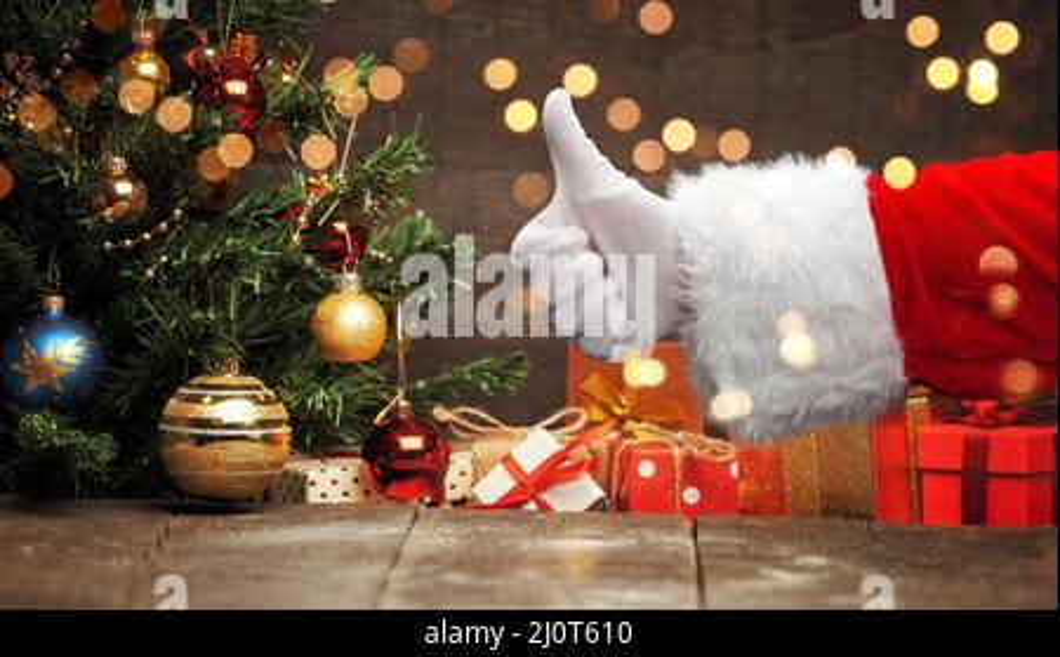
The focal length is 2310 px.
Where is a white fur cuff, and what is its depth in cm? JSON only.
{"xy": [785, 297], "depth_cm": 124.3}
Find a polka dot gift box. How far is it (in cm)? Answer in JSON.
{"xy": [354, 486], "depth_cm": 160.8}
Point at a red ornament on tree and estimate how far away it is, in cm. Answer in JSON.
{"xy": [406, 446], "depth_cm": 155.0}
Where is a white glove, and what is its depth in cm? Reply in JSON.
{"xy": [599, 236], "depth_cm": 128.4}
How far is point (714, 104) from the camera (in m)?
2.02
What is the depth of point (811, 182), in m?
1.27
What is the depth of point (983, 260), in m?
1.22
